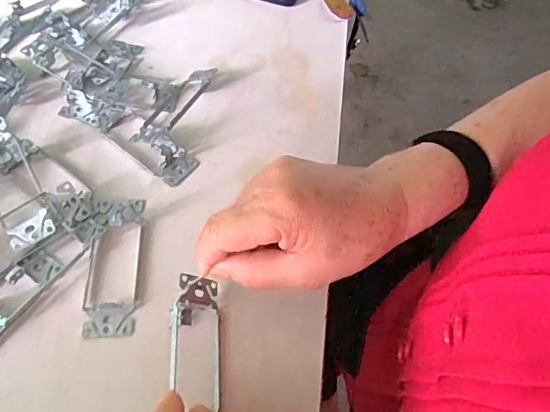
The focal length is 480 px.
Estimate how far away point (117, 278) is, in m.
0.34
